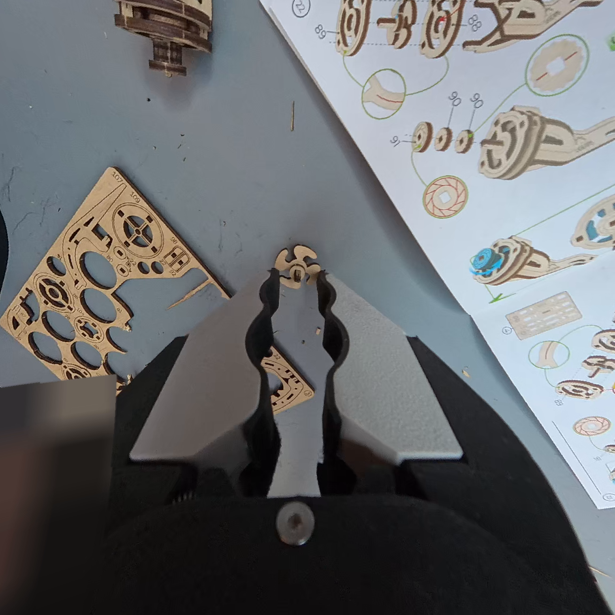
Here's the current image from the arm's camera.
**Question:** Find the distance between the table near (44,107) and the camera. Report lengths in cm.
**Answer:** 14.8

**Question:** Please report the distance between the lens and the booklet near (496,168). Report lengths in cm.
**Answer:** 10.8

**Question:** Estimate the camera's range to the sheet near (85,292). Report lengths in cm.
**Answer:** 20.2

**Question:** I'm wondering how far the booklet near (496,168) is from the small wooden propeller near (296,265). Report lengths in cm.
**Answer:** 8.8

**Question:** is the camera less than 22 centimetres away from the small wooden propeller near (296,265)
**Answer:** Yep

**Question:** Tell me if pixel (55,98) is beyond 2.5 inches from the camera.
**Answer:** Yep

